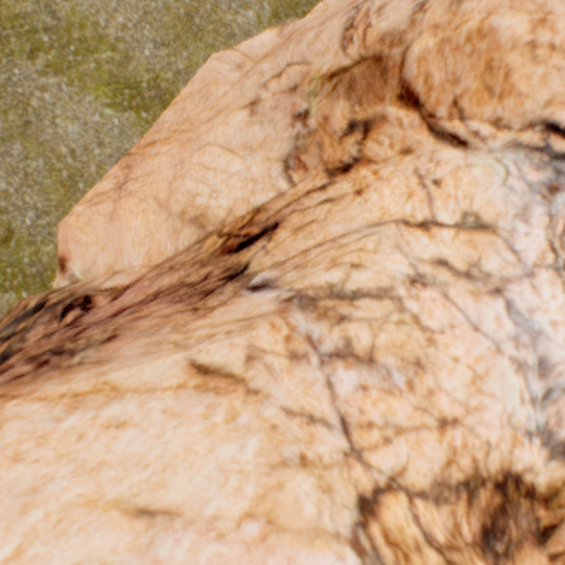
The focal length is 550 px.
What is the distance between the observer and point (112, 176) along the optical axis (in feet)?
25.2

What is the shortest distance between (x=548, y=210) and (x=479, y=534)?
2.91 m

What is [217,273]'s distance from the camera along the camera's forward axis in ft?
17.0

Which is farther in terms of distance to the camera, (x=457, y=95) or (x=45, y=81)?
(x=45, y=81)

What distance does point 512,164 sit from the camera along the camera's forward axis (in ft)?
16.9

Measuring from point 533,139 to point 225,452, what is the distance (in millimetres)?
4101

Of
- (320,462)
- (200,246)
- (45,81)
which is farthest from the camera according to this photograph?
(45,81)

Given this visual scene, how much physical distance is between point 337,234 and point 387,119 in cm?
167

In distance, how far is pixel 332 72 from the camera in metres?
6.08

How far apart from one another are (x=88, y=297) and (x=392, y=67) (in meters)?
4.41

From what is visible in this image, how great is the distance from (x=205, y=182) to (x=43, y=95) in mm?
3147

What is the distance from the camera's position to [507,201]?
5.12 m

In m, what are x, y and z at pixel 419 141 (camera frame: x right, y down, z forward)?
(1.42, -1.50, 5.68)

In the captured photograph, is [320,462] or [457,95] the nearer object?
[320,462]

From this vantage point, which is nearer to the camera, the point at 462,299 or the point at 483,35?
the point at 462,299

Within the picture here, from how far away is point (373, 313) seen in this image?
4150 millimetres

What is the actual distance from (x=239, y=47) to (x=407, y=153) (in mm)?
3696

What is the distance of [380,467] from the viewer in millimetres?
3341

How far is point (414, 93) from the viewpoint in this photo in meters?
5.63

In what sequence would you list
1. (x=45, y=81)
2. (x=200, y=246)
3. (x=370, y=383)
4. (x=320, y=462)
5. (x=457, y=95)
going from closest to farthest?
(x=320, y=462) → (x=370, y=383) → (x=457, y=95) → (x=200, y=246) → (x=45, y=81)

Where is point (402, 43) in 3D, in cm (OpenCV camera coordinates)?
(125, -252, 554)

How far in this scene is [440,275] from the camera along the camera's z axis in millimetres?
4614

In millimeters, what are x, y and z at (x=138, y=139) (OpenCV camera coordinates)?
(-2167, -2151, 7841)
